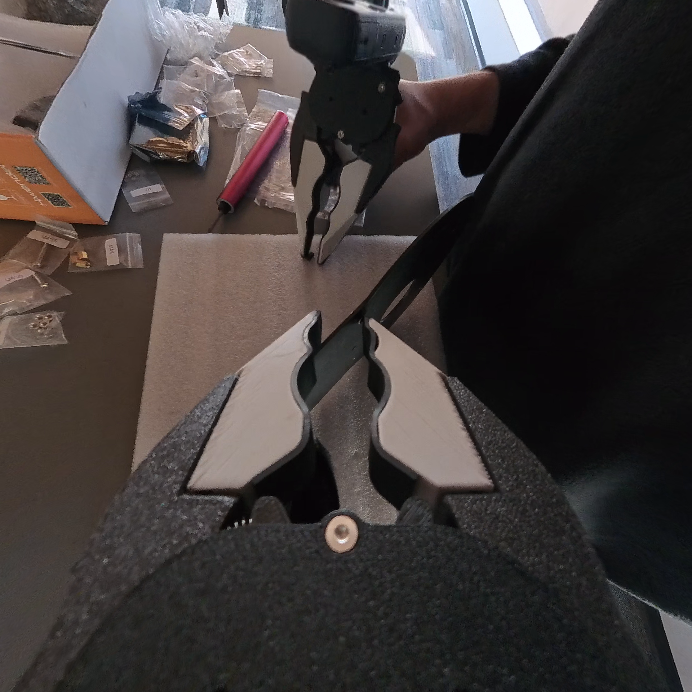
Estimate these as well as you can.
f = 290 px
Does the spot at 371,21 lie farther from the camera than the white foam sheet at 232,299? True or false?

false

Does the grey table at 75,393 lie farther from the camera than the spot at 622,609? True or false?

false

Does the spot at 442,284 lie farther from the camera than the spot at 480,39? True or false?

false

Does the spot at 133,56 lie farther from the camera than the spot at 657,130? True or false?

true

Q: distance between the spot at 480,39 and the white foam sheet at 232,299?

142.0 inches

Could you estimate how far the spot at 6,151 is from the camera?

8.7 inches

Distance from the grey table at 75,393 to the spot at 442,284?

14.1 inches

